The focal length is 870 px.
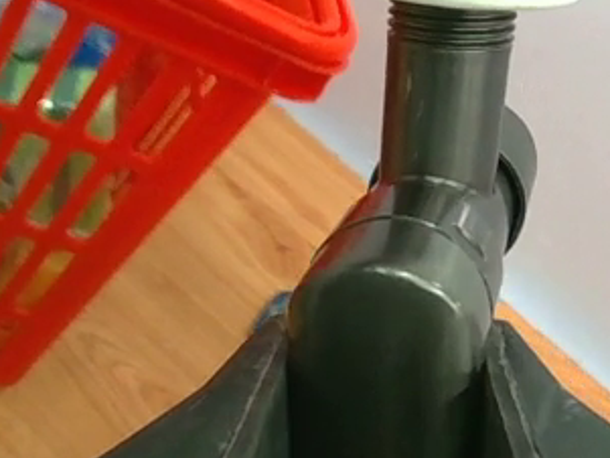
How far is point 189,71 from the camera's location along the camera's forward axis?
0.271 m

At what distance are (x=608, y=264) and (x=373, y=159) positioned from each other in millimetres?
215

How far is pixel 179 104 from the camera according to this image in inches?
11.85

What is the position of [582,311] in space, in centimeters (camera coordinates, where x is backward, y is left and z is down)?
(-71.4, -23.5, 6.9)

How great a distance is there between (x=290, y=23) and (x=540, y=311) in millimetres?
530

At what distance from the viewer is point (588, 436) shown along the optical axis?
0.290 ft

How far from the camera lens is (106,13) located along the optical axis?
249mm

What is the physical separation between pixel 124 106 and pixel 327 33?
0.077m

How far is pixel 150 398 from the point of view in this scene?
1.478ft

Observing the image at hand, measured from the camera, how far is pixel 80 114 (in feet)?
0.932

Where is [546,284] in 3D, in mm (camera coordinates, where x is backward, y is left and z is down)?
(-719, -204, 47)

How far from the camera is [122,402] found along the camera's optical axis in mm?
440

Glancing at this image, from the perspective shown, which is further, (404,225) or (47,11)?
(47,11)

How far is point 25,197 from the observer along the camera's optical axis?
0.310 metres

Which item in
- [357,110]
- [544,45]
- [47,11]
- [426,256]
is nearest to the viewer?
[426,256]

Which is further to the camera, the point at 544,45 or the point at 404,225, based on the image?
the point at 544,45

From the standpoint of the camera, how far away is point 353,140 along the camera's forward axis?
2.447 feet

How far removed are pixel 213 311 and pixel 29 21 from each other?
0.924 ft

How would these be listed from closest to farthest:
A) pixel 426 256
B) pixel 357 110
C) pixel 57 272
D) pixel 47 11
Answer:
pixel 426 256
pixel 47 11
pixel 57 272
pixel 357 110

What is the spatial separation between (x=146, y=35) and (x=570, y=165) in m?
0.495

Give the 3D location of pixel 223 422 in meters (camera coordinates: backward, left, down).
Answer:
(-0.097, 0.009, 0.021)

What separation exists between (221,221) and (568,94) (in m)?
0.287
